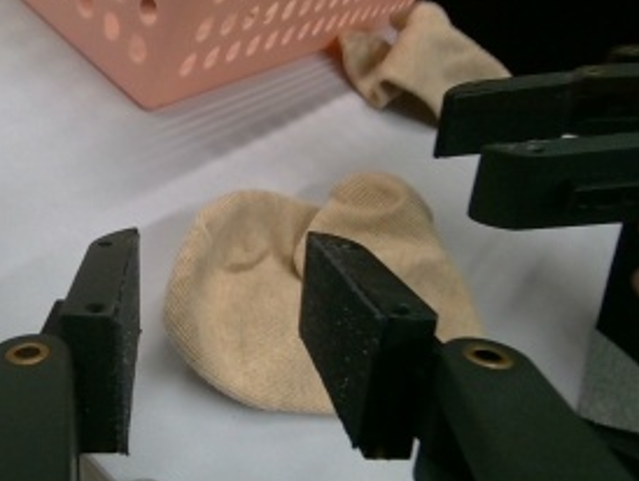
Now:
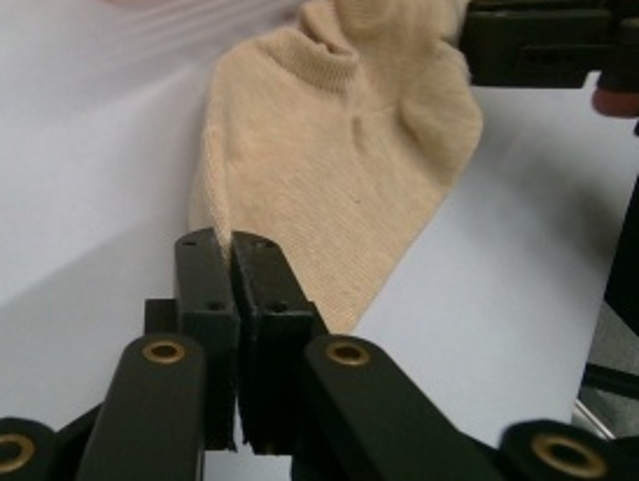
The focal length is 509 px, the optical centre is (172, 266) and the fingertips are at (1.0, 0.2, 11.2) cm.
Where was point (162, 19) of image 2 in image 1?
[190, 123]
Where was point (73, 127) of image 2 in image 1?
[124, 211]
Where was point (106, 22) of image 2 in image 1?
[145, 127]
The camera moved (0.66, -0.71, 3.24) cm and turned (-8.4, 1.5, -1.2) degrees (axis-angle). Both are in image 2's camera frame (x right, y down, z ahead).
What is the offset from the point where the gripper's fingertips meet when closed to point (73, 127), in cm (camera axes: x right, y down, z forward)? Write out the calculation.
In image 1: (124, 211)
Lens distortion: small
With the camera's turn undone = (124, 211) rotated by (8.4, -1.5, 1.2) degrees = (111, 132)
Disparity in x = 111 − 73 = 38 px
Pixels from centre = 111 − 172 = -61 px
Depth = (focal length × move right − pixels from centre × move ahead) ÷ disparity = (509 × 0.66 − (-61) × 3.24) ÷ 38 = (335.94 − (-197.64)) ÷ 38 = 533.58 ÷ 38 = 14.0 cm
Right of the camera = (x − centre x) × depth ÷ focal length = (73 − 172) × 14.0 ÷ 509 = -2.7 cm
Down from the camera = (y − centre y) × depth ÷ focal length = (127 − 266) × 14.0 ÷ 509 = -3.8 cm
Offset = (right, down, depth) − fingertips = (-2.7, -3.8, 14.0) − (1.0, 0.2, 11.2) = (-3.7, -4.0, 2.8) cm
Is that point where the fingertips would close? no
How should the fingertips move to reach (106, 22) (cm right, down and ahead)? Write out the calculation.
In image 1: (145, 127)
Lens distortion: small
With the camera's turn undone = (145, 127) rotated by (8.4, -1.5, 1.2) degrees = (134, 42)
Disparity in x = 134 − 106 = 28 px
Pixels from centre = 134 − 172 = -38 px
Depth = (focal length × move right − pixels from centre × move ahead) ÷ disparity = (509 × 0.66 − (-38) × 3.24) ÷ 28 = (335.94 − (-123.12)) ÷ 28 = 459.06 ÷ 28 = 16.4 cm
Right of the camera = (x − centre x) × depth ÷ focal length = (106 − 172) × 16.4 ÷ 509 = -2.1 cm
Down from the camera = (y − centre y) × depth ÷ focal length = (22 − 266) × 16.4 ÷ 509 = -7.9 cm
Offset = (right, down, depth) − fingertips = (-2.1, -7.9, 16.4) − (1.0, 0.2, 11.2) = (-3.1, -8.1, 5.2) cm
Is that point where the fingertips would close? no
